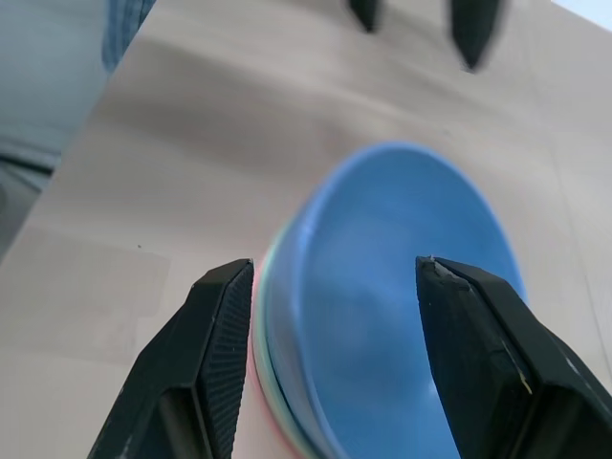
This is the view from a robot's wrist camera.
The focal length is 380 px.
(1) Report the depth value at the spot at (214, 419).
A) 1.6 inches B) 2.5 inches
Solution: B
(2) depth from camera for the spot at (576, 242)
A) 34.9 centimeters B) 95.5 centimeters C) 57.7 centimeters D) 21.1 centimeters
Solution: A
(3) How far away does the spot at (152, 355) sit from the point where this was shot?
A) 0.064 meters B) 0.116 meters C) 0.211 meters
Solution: A
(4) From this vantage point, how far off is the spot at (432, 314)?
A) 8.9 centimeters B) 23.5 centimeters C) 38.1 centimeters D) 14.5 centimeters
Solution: A
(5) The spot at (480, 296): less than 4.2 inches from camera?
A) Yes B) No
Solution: A
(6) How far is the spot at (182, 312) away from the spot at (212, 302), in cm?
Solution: 0.6 centimeters
